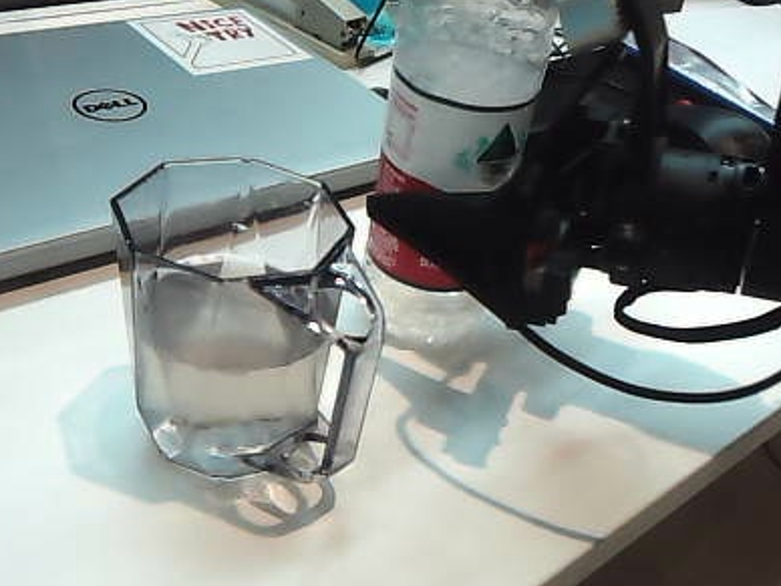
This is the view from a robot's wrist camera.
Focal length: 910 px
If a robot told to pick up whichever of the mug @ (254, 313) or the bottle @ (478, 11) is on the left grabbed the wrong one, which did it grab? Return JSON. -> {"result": "the bottle"}
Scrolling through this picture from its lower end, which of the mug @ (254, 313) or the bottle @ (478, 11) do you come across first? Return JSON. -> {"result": "the mug"}
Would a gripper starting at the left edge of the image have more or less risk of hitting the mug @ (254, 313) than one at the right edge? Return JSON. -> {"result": "more"}
